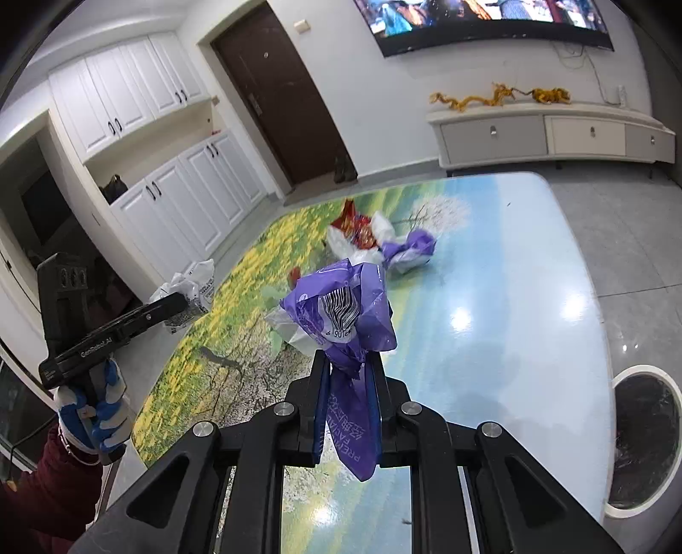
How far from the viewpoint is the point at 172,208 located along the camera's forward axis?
157.9 cm

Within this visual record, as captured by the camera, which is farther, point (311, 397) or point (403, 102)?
point (403, 102)

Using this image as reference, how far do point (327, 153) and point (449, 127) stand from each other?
1470mm

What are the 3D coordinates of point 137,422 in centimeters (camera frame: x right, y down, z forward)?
(-35.4, 22.2, 29.7)

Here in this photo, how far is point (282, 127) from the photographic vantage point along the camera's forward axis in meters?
2.151

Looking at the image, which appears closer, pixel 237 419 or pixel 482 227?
pixel 237 419

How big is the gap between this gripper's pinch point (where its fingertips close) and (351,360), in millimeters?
24

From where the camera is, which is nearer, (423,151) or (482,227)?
(482,227)

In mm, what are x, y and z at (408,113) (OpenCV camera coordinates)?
(378, -1076, 1300)

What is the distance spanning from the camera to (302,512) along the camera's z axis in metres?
0.147

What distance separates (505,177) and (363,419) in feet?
1.407

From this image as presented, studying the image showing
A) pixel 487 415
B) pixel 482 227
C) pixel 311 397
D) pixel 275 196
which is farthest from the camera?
pixel 275 196

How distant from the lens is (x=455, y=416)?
0.164m

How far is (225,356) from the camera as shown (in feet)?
1.057

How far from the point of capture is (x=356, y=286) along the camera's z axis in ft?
0.355

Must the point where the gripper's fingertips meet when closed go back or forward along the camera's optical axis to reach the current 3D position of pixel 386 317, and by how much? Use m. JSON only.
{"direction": "back", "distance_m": 0.023}

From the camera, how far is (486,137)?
1.024 metres

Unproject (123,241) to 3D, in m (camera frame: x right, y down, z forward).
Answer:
(-1.455, -0.323, 1.235)

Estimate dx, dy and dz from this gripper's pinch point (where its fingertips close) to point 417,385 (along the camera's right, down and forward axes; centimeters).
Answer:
(5.5, 3.9, 6.6)

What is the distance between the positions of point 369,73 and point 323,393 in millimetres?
1712

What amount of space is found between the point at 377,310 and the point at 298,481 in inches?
6.60

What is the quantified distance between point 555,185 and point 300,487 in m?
1.539

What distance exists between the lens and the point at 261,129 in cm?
220.1

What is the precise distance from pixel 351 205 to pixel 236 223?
2139 millimetres

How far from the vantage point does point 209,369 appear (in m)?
0.316

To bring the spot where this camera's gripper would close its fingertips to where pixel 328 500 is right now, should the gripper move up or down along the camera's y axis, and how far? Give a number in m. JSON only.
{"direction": "down", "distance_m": 0.119}

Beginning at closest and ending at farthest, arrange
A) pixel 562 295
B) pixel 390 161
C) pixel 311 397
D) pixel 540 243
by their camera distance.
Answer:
pixel 311 397 → pixel 562 295 → pixel 540 243 → pixel 390 161
